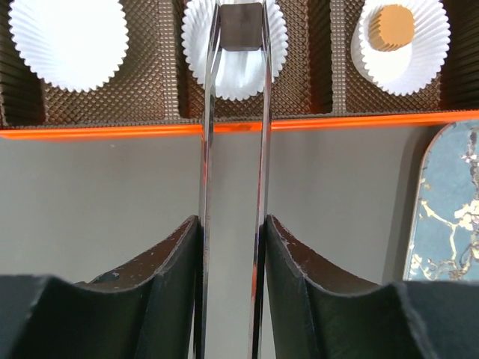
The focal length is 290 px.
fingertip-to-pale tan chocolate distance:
18 centimetres.
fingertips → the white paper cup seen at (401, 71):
17 centimetres.
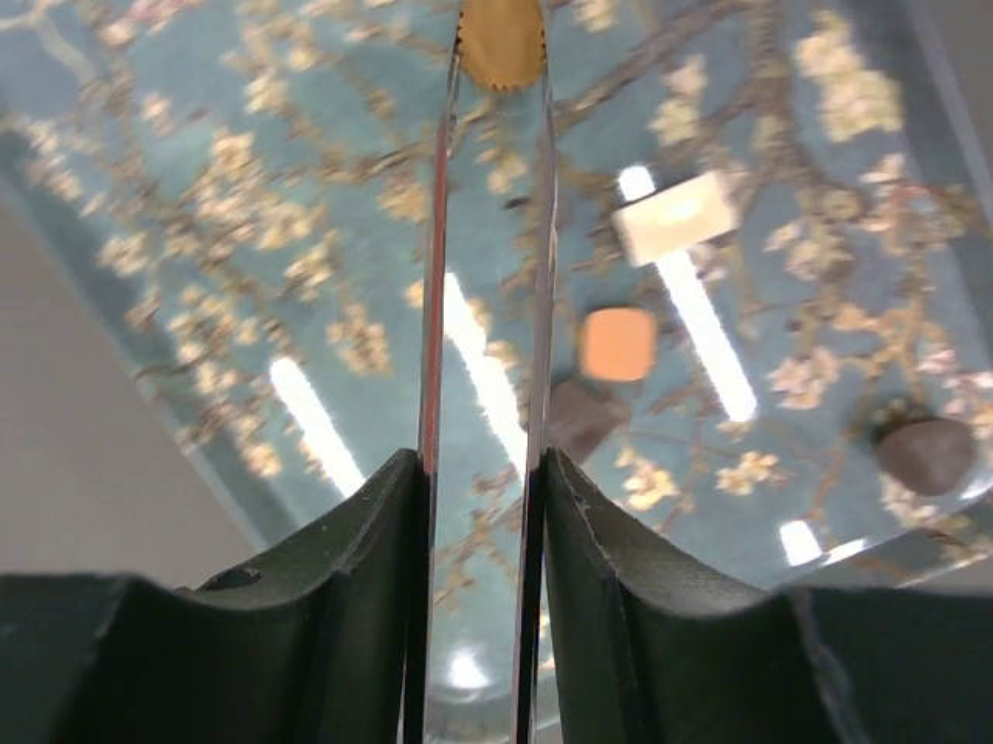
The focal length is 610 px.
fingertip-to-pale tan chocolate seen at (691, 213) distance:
12 centimetres.
